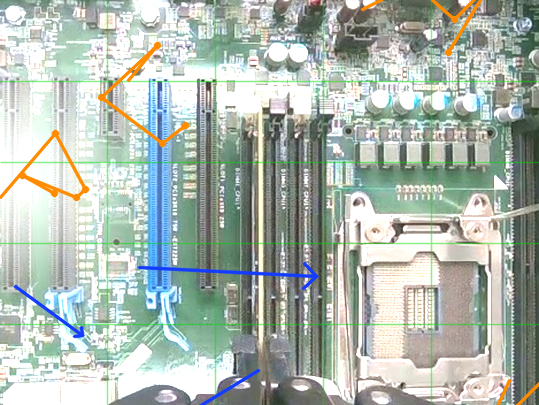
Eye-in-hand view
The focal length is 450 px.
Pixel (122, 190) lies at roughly 19.3 centimeters from the camera.
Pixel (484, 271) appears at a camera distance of 21.2 centimeters.
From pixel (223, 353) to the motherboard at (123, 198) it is 8.1 centimeters.
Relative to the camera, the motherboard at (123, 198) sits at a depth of 19.3 centimeters.
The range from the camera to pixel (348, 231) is 18.6 centimeters.
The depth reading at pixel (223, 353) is 19.8 centimeters.
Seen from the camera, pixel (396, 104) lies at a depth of 20.6 centimeters.
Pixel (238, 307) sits 19.9 centimeters from the camera.
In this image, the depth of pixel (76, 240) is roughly 19.0 centimeters.
